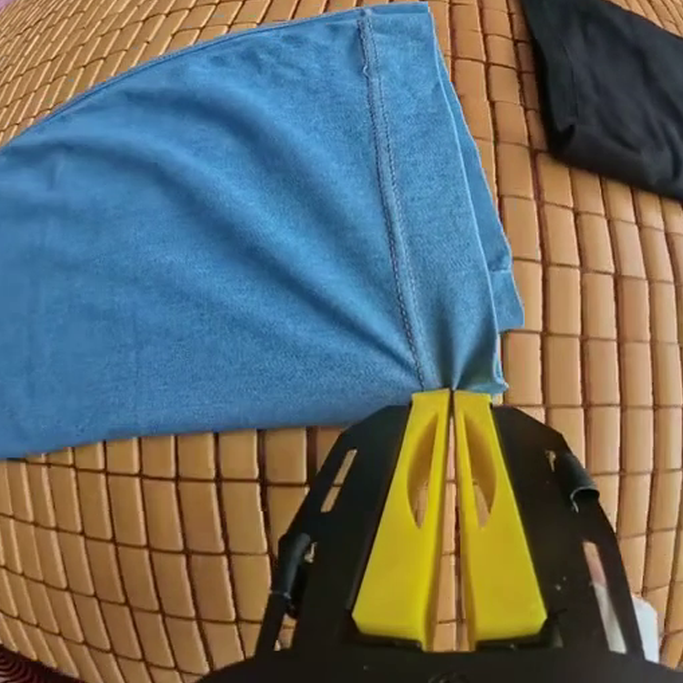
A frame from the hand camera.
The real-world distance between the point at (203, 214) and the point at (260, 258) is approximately 4.3 centimeters.
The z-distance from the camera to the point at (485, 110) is 20.2 centimeters.
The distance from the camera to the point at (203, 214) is 18.9 centimeters.
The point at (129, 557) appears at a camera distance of 18.5 centimeters.
